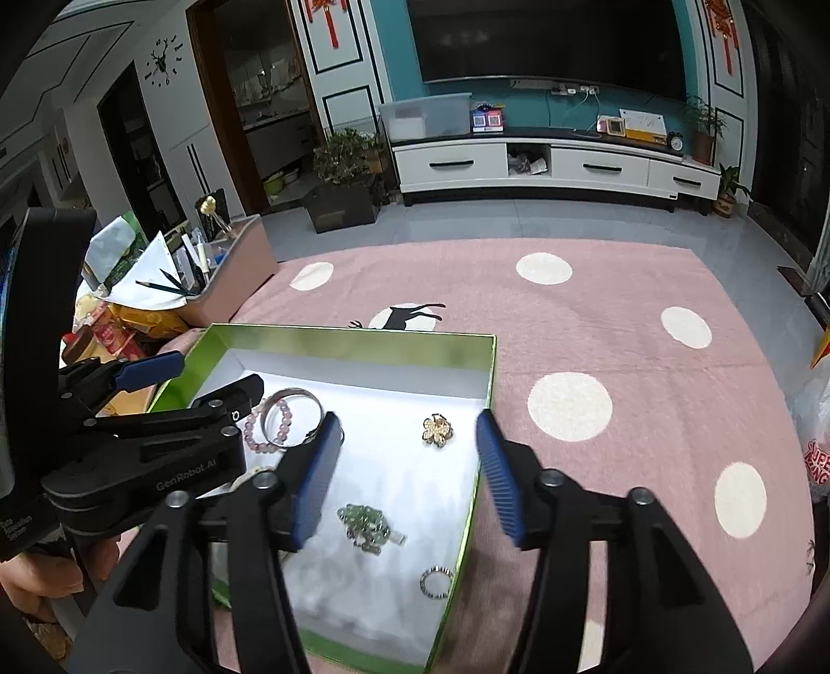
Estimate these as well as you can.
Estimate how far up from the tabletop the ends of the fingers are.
About 10.9 centimeters.

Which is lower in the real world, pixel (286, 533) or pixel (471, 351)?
Pixel (471, 351).

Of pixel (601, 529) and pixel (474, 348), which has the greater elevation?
Pixel (601, 529).

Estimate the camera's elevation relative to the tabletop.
About 22.3 centimeters.

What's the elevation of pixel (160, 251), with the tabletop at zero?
About 12.5 centimeters.

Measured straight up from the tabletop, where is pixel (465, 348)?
About 6.3 centimeters.

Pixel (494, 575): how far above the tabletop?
About 0.0 centimeters.

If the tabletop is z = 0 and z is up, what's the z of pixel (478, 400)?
About 0.0 centimeters.

